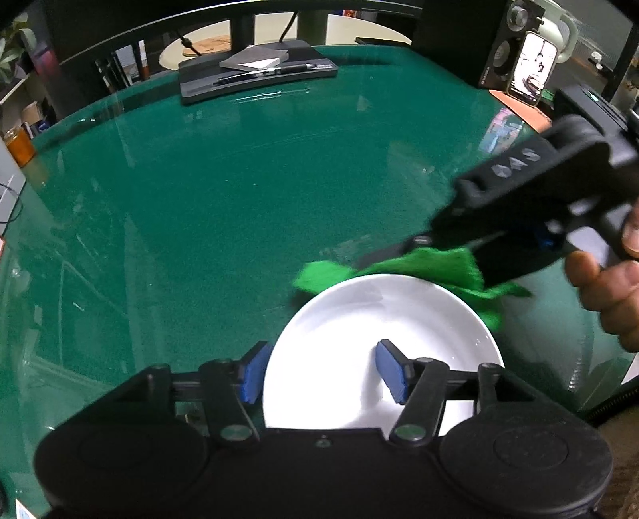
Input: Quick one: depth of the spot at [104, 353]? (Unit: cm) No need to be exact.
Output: I'd estimate 15 cm.
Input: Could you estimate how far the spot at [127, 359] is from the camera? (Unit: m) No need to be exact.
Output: About 0.16 m from the camera.
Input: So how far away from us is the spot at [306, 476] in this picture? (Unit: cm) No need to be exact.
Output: About 5 cm from the camera.
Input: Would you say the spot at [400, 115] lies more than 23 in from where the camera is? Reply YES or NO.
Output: NO
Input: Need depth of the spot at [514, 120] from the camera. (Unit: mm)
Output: It's roughly 365 mm from the lens.
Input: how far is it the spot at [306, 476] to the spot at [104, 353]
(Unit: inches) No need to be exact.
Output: Around 7 in, point to point.
